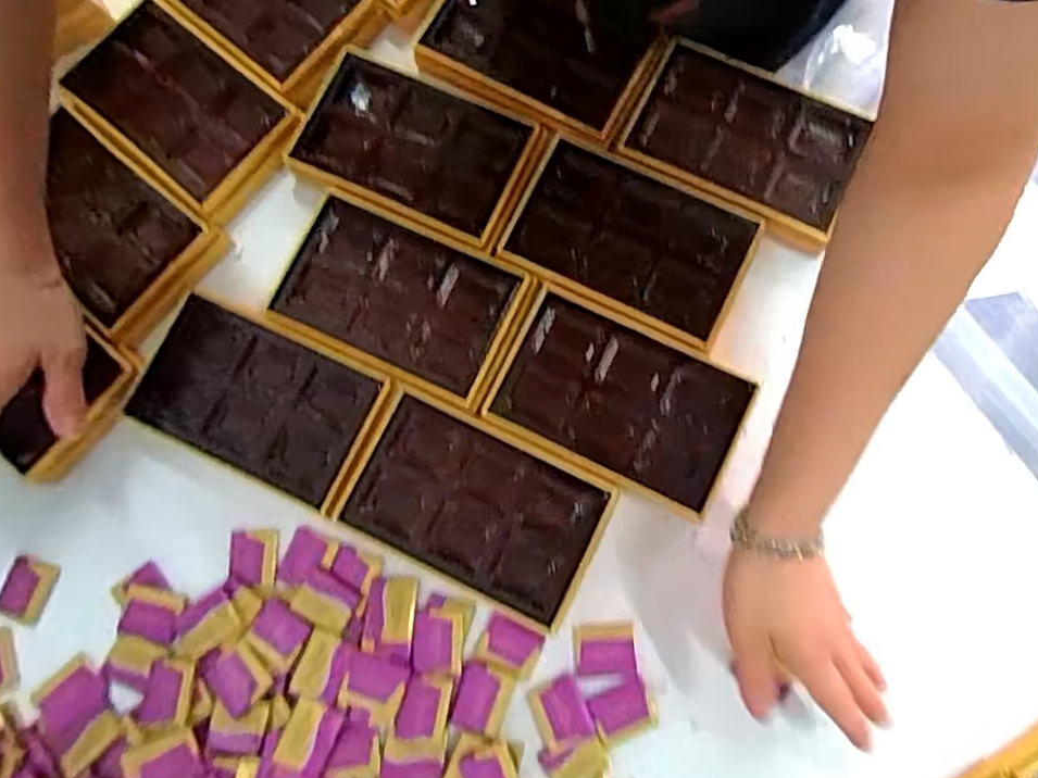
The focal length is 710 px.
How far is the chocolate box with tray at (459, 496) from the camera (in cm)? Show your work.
Edge pixels: (369, 456), (583, 564)
Physical size ≈ 16.2 cm
Size in the image = √((583 − 369)² + (564 − 456)²) = 240 px
Distance from the camera = focal length × physical size ÷ size in the image = 710 × 16.2 ÷ 240 = 47.9 cm
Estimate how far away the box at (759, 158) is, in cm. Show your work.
Edge pixels: (645, 88), (845, 188)
Physical size ≈ 16.3 cm
Size in the image = √((845 − 645)² + (188 − 88)²) = 224 px
Distance from the camera = focal length × physical size ÷ size in the image = 710 × 16.3 ÷ 224 = 51.7 cm
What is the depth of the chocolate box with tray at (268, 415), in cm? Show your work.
Edge pixels: (156, 351), (352, 448)
Physical size ≈ 15.3 cm
Size in the image = √((352 − 156)² + (448 − 351)²) = 219 px
Distance from the camera = focal length × physical size ÷ size in the image = 710 × 15.3 ÷ 219 = 49.6 cm
